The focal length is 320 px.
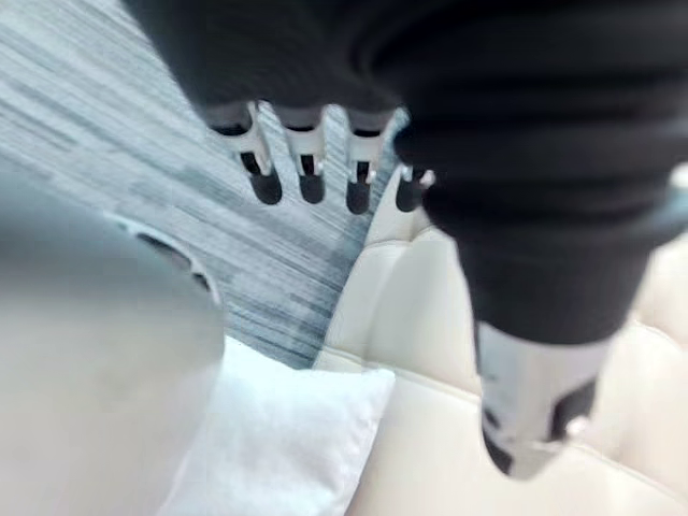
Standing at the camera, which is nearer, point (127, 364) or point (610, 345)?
point (610, 345)

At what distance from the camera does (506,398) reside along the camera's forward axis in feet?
0.229

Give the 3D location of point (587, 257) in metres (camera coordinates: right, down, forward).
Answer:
(0.036, -0.002, 0.049)

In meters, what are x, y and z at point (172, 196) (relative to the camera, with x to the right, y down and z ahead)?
(-0.278, -0.114, 0.505)

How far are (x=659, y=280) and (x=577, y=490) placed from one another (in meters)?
0.260

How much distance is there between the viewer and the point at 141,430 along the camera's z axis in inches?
5.48

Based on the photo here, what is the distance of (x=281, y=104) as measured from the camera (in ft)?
0.289

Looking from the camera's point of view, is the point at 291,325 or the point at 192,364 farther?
the point at 291,325

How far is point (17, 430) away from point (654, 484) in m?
0.537

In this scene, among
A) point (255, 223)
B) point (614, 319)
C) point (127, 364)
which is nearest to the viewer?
point (614, 319)

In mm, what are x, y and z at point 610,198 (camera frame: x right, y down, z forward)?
(37, -10, 45)

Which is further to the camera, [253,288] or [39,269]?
[253,288]

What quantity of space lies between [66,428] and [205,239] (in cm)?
44.8

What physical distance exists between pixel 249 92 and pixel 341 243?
0.536 meters

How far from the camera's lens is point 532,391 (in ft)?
0.218

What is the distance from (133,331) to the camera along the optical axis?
12.4 centimetres

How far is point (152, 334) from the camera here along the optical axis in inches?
5.19

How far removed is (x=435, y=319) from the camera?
309 millimetres

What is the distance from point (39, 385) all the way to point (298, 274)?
0.483 meters

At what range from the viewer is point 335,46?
57mm

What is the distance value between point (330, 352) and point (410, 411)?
19.2cm

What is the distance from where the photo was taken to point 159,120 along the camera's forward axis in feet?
1.662

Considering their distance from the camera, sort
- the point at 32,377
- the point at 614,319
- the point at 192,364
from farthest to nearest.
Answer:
the point at 192,364 > the point at 32,377 > the point at 614,319
